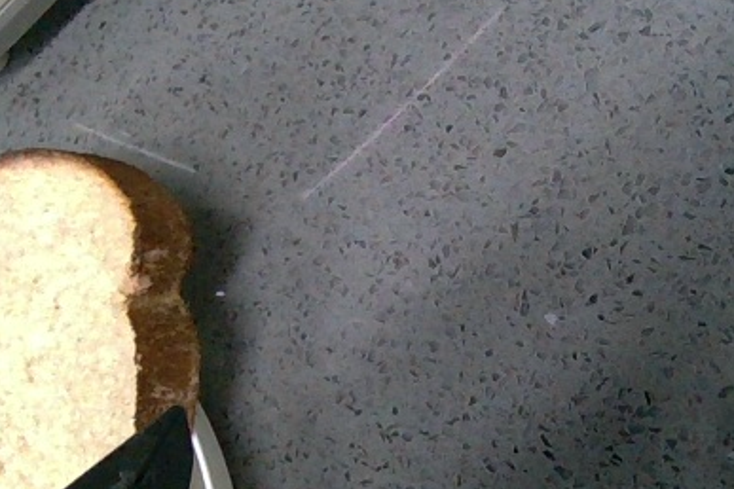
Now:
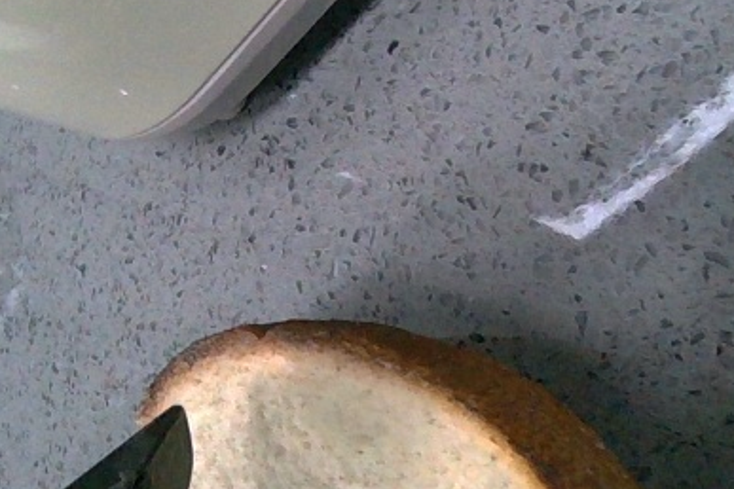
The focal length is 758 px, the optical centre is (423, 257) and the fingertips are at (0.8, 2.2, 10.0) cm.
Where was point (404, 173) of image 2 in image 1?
[106, 99]
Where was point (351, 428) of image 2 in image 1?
[41, 197]
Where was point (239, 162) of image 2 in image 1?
[2, 102]
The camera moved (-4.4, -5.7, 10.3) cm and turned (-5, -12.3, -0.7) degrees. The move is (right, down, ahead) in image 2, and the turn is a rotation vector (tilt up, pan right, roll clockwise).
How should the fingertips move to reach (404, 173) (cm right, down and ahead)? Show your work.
Same point in image 1: (106, 99)
Lens distortion: small
Corrected for the turn = (106, 99) rotated by (5, 12.3, 0.7) degrees = (282, 38)
Shift in y = 38 − 173 = -135 px
Pixels from centre = 38 − 257 = -219 px
Depth = (focal length × move down − pixels from centre × move ahead) ÷ shift = (758 × (-5.7) − (-219) × 10.3) ÷ (-135) = (-4320.6 − (-2255.7)) ÷ (-135) = -2064.9 ÷ (-135) = 15.3 cm
Right of the camera = (x − centre x) × depth ÷ focal length = (404 − 423) × 15.3 ÷ 758 = -0.4 cm
Down from the camera = (y − centre y) × depth ÷ focal length = (173 − 257) × 15.3 ÷ 758 = -1.7 cm
From the fingertips = (right, down, depth) − fingertips = (-0.4, -1.7, 15.3) − (0.8, 2.2, 10.0) = (-1.2, -3.9, 5.3) cm
Between the fingers? no
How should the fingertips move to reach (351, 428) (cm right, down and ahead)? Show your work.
Same point in image 1: (41, 197)
Lens distortion: small
Corrected for the turn = (41, 197) rotated by (5, 12.3, 0.7) degrees = (226, 134)
Shift in y = 134 − 428 = -294 px
Pixels from centre = 134 − 257 = -123 px
Depth = (focal length × move down − pixels from centre × move ahead) ÷ shift = (758 × (-5.7) − (-123) × 10.3) ÷ (-294) = (-4320.6 − (-1266.9)) ÷ (-294) = -3053.7 ÷ (-294) = 10.4 cm
Right of the camera = (x − centre x) × depth ÷ focal length = (351 − 423) × 10.4 ÷ 758 = -1.0 cm
Down from the camera = (y − centre y) × depth ÷ focal length = (428 − 257) × 10.4 ÷ 758 = 2.3 cm
From the fingertips = (right, down, depth) − fingertips = (-1.0, 2.3, 10.4) − (0.8, 2.2, 10.0) = (-1.8, 0.1, 0.4) cm
Between the fingers? yes
